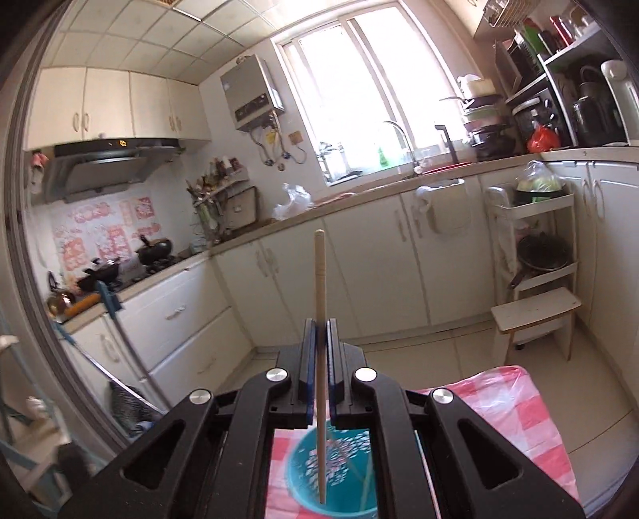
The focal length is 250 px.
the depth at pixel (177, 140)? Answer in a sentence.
I'd say 1.30 m.
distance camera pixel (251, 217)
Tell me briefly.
1.71 m from the camera.
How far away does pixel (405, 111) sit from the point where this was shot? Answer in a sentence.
Pixel (405, 111) sits about 1.35 m away.
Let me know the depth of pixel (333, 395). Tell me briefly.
Roughly 0.07 m from the viewpoint.
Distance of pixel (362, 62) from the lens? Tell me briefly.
About 1.29 m.
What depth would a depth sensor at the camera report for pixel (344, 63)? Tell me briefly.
1.32 m.
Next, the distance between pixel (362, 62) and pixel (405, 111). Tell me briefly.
Somewhere around 0.50 m.
